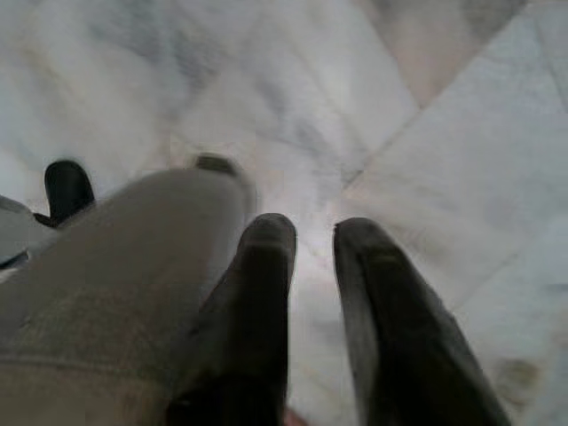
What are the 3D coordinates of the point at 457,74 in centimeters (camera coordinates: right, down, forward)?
(29.7, -22.4, 60.2)

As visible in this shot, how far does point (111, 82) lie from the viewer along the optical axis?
57.6cm

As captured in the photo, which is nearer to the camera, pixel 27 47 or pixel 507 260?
pixel 27 47

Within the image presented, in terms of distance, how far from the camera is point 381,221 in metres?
0.64

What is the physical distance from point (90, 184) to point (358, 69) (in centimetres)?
48.9

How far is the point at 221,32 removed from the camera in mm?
570

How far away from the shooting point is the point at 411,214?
63.9 cm

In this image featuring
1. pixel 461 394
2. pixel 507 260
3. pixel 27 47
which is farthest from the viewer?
pixel 507 260

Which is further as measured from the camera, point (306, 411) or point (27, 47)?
point (306, 411)

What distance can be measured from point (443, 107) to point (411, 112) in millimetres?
57

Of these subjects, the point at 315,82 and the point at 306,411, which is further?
the point at 306,411

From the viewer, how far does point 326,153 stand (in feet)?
2.01

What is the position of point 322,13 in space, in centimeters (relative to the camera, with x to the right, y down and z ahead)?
(6.5, -31.2, 57.4)

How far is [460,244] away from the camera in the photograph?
0.65 m

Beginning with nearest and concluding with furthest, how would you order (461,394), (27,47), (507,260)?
1. (461,394)
2. (27,47)
3. (507,260)

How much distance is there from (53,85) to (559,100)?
85.3 cm

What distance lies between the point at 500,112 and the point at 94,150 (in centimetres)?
69.6

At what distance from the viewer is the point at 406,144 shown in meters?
0.62

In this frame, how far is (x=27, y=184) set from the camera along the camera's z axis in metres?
0.60

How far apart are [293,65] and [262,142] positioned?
0.14m

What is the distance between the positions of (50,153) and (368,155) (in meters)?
0.53

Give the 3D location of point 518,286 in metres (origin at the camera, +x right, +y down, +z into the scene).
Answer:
(0.452, 0.151, 0.677)

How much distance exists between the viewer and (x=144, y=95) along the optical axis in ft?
1.91
